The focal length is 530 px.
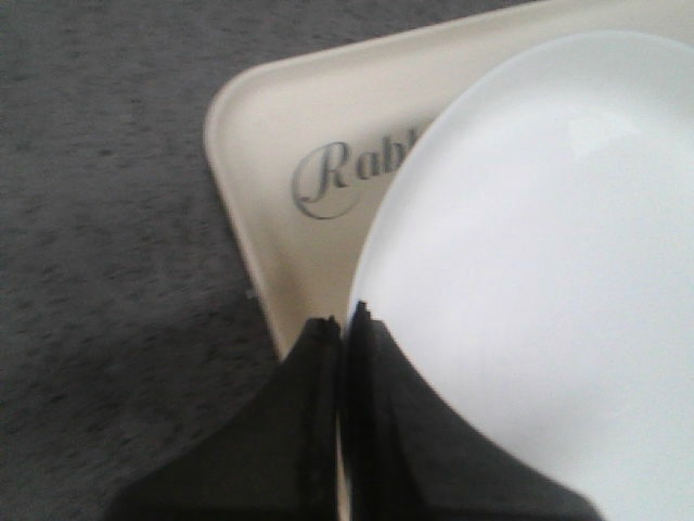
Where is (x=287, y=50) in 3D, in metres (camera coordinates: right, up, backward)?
(-0.027, 0.084, -0.241)

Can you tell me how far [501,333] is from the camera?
0.174 metres

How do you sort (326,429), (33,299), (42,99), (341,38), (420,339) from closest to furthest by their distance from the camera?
(326,429) → (420,339) → (33,299) → (42,99) → (341,38)

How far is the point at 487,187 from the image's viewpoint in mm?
172

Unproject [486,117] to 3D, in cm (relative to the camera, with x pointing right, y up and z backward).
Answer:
(4.3, 3.7, -16.7)

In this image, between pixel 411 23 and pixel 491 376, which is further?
pixel 411 23

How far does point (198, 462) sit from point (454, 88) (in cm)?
22.6

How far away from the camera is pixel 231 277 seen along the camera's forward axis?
204 millimetres

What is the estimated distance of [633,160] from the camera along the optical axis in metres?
0.189

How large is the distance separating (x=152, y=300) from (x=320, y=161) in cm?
8.7

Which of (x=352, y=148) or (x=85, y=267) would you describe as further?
(x=352, y=148)

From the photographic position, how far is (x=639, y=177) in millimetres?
190

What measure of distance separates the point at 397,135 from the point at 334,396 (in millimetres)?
166

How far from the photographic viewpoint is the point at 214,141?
8.12 inches

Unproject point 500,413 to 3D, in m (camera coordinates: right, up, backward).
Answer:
(0.050, -0.057, -0.174)

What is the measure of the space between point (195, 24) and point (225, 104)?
0.162ft

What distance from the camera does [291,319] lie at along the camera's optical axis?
20.1 cm

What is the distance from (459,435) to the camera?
74 mm

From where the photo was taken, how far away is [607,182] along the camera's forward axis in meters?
0.186

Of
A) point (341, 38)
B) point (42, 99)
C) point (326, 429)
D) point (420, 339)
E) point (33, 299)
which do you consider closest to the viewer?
point (326, 429)

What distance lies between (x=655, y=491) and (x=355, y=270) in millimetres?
134

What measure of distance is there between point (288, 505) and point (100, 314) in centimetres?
15.8

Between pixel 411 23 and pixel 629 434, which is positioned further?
pixel 411 23
